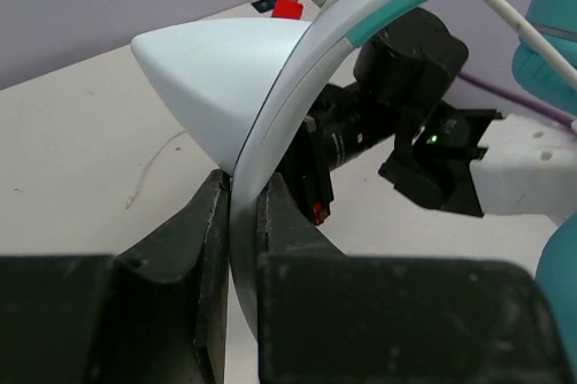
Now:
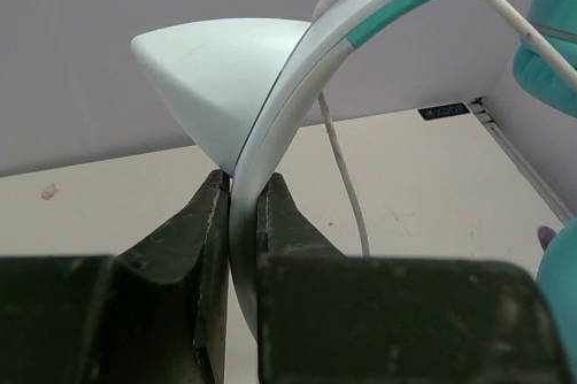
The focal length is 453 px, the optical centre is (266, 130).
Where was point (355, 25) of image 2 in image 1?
moved
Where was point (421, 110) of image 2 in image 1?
[255, 4]
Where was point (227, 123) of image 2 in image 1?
moved
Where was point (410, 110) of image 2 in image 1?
[245, 6]
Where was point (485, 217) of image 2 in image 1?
hidden
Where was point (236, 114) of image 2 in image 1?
moved
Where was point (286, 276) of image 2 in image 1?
on the gripper
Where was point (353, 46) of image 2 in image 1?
moved
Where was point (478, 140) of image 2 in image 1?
hidden
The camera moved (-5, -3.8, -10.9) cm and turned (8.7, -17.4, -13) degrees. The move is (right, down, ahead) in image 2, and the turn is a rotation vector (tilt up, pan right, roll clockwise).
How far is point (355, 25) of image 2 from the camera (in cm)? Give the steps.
Same point in image 1: it moved, so can't triangulate
Depth ~ 10.4 cm
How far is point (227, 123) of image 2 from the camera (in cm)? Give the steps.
Same point in image 1: it moved, so can't triangulate
Depth ~ 11.9 cm
